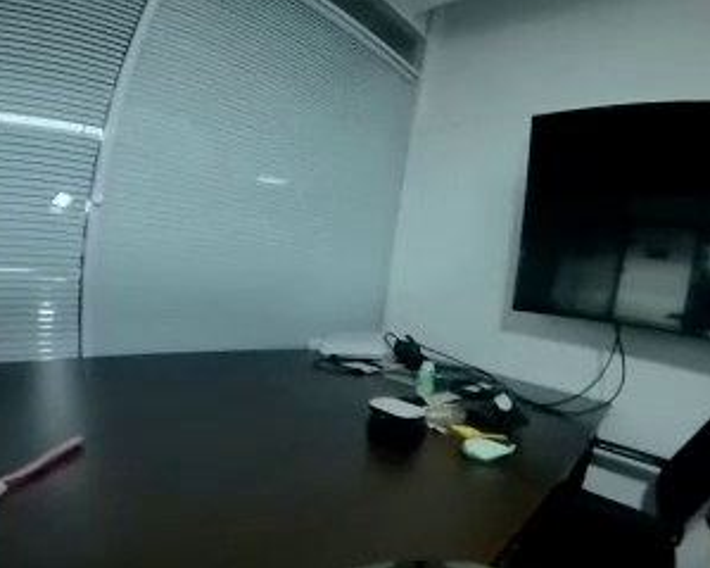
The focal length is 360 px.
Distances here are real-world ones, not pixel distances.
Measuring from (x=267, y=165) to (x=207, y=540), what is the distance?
1314mm

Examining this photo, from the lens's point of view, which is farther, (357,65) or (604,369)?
(357,65)

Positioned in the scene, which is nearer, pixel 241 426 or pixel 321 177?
pixel 241 426

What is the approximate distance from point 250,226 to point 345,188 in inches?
19.32

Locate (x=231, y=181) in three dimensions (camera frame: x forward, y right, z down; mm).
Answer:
(1300, -433, -368)

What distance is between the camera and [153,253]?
112.7 cm

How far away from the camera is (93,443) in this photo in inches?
17.64

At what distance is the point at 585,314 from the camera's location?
39.17 inches

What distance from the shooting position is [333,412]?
2.352 ft

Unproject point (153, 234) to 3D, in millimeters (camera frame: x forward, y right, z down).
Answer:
(1125, -634, -178)

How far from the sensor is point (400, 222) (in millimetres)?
1873

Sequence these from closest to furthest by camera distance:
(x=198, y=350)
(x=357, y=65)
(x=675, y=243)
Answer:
(x=675, y=243)
(x=198, y=350)
(x=357, y=65)

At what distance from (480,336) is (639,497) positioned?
2.866 feet

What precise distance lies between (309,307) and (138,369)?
0.764 m

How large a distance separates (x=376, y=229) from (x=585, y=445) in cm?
137.1

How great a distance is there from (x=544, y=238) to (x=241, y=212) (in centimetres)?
105.8

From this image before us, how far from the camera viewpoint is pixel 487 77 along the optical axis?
1.629 m

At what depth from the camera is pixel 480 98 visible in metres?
1.635

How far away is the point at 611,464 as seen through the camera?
3.039 feet

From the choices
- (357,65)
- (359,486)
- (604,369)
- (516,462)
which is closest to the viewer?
(359,486)

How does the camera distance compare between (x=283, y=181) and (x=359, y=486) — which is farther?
(x=283, y=181)

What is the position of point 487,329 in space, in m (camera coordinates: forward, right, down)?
(1.393, 0.539, 0.170)

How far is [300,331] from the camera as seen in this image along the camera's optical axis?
1.516 meters
